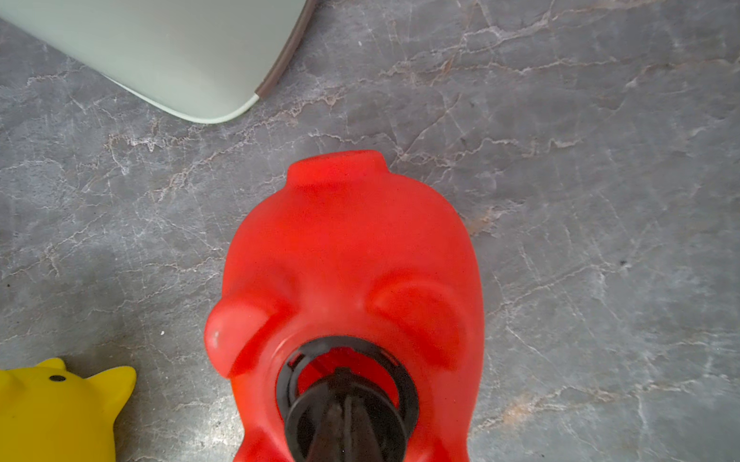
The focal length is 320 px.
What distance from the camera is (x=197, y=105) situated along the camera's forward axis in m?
0.163

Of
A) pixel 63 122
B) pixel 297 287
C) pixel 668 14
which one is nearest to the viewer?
pixel 297 287

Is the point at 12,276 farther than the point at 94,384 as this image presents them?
Yes

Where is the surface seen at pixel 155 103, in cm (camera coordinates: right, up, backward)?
(-12.3, 6.8, -17.1)

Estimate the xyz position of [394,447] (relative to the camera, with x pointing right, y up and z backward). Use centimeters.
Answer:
(0.6, -5.3, -8.5)

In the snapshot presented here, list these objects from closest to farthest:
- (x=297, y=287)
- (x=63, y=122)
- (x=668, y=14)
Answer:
(x=297, y=287) → (x=668, y=14) → (x=63, y=122)

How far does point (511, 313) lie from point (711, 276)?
0.321ft

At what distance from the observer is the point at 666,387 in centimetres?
18.1

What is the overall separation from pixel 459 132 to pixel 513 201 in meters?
0.047

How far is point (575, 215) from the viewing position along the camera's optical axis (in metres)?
0.184

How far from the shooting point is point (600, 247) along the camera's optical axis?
183 millimetres

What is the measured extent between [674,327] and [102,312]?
0.345 meters

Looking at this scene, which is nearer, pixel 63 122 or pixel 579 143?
pixel 579 143

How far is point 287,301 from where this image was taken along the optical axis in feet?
0.290

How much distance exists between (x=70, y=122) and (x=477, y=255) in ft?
0.938

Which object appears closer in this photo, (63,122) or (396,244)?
(396,244)

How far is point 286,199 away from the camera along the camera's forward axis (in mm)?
110

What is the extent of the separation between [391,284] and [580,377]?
0.158 m

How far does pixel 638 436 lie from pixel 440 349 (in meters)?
0.170

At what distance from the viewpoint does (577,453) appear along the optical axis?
18.4 cm

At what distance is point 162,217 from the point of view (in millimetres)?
202

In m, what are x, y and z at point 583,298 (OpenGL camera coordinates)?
(0.115, -0.034, -0.184)

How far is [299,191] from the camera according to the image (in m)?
0.111
